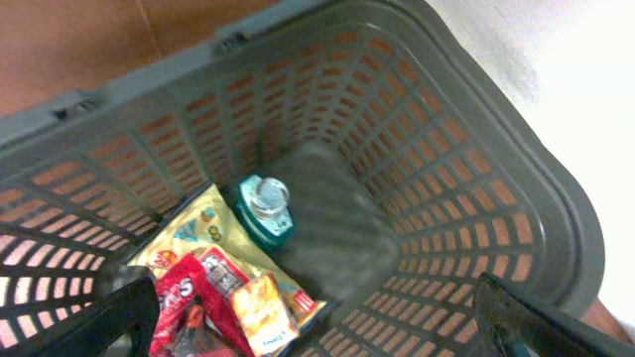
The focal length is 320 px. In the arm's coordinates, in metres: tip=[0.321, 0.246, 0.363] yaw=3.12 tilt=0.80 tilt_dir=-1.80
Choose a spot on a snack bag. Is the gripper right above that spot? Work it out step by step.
Snack bag: pixel (270, 327)
Going straight down, the gripper lands at: (264, 288)
Offset right in the picture ≈ 0.008 m
Offset up in the picture ≈ -0.040 m
Picture right, in the arm's axes = (cos(yaw), sin(yaw)) = (cos(3.12), sin(3.12)) = (-1.000, 0.022)
Picture up, in the arm's axes = (-sin(yaw), cos(yaw)) = (-0.022, -1.000)
Move = offset right × picture right + offset up × picture up = 0.008 × (-1.000, 0.022) + (-0.040) × (-0.022, -1.000) = (-0.007, 0.040) m
Goal = tip + move = (0.321, 0.246) + (-0.007, 0.040) = (0.314, 0.286) m
Length of the move = √((-0.007)² + 0.040²) = 0.041 m
Lined up (within 0.02 m)? 0.041 ≥ 0.02, so no
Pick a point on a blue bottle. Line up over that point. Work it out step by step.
Blue bottle: pixel (265, 217)
Going straight down, the gripper lands at: (264, 288)
Offset right in the picture ≈ -0.007 m
Offset up in the picture ≈ 0.063 m
Picture right, in the arm's axes = (cos(yaw), sin(yaw)) = (cos(3.12), sin(3.12)) = (-1.000, 0.022)
Picture up, in the arm's axes = (-sin(yaw), cos(yaw)) = (-0.022, -1.000)
Move = offset right × picture right + offset up × picture up = -0.007 × (-1.000, 0.022) + 0.063 × (-0.022, -1.000) = (0.006, -0.063) m
Goal = tip + move = (0.321, 0.246) + (0.006, -0.063) = (0.327, 0.183) m
Length of the move = √(0.006² + (-0.063)²) = 0.063 m
Lined up to begin with (within 0.02 m)? 0.063 ≥ 0.02, so no
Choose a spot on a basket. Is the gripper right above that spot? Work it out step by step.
Basket: pixel (338, 85)
Going straight down, the gripper lands at: (264, 288)
Offset right in the picture ≈ 0.064 m
Offset up in the picture ≈ 0.214 m
Picture right, in the arm's axes = (cos(yaw), sin(yaw)) = (cos(3.12), sin(3.12)) = (-1.000, 0.022)
Picture up, in the arm's axes = (-sin(yaw), cos(yaw)) = (-0.022, -1.000)
Move = offset right × picture right + offset up × picture up = 0.064 × (-1.000, 0.022) + 0.214 × (-0.022, -1.000) = (-0.069, -0.213) m
Goal = tip + move = (0.321, 0.246) + (-0.069, -0.213) = (0.252, 0.033) m
Length of the move = √((-0.069)² + (-0.213)²) = 0.224 m
Lined up (within 0.02 m)? 0.224 ≥ 0.02, so no
